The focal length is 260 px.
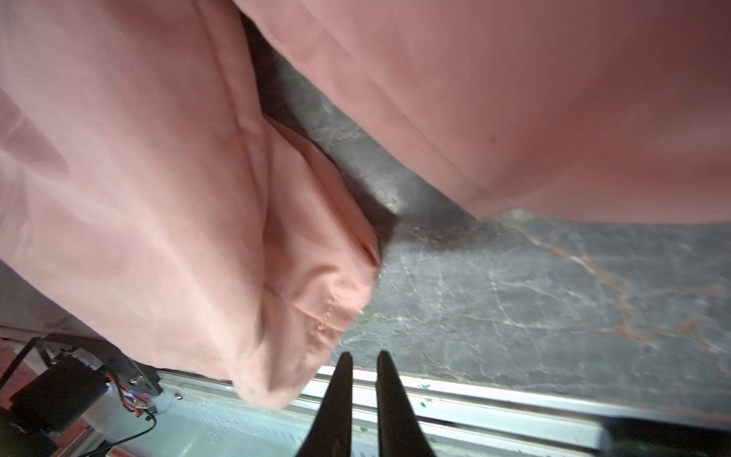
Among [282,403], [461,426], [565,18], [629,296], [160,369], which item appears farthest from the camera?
[160,369]

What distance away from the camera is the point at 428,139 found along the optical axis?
3.93 inches

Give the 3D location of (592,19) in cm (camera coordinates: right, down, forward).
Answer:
(6.7, -5.5, 7.5)

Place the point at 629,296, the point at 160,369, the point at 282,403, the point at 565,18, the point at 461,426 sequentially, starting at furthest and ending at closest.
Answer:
1. the point at 160,369
2. the point at 461,426
3. the point at 282,403
4. the point at 629,296
5. the point at 565,18

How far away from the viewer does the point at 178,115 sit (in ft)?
0.256

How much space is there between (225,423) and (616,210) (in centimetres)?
39.6

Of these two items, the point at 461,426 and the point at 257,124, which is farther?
the point at 461,426

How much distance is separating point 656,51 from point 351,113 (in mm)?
94

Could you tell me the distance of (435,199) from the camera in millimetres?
113

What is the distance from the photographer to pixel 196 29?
0.258ft

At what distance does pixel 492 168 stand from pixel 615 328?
9.2 centimetres

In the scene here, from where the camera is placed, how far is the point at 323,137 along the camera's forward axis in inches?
4.53

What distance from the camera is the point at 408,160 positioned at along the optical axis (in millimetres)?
108

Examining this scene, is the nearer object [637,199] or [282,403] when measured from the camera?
[637,199]

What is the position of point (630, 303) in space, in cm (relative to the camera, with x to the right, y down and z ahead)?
(11.4, 3.2, 10.8)

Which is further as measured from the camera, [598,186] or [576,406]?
[576,406]

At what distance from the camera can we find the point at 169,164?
0.261 feet

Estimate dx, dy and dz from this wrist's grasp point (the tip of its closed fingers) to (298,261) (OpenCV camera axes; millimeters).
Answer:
(-29, -33, 27)

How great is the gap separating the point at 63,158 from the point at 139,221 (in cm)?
3.2

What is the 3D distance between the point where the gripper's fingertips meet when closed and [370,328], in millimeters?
68

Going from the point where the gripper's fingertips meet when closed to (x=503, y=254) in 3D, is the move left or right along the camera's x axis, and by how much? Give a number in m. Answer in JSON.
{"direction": "right", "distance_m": 0.065}

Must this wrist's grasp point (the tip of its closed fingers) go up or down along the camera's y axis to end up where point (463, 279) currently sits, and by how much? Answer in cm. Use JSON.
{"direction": "up", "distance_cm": 2.4}

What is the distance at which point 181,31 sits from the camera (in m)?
0.076

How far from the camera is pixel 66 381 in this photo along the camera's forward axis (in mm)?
280

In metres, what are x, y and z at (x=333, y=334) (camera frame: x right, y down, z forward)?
(-0.014, 0.055, 0.133)

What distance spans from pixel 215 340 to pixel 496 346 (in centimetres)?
14.1

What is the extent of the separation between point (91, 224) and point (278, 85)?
9.9 cm
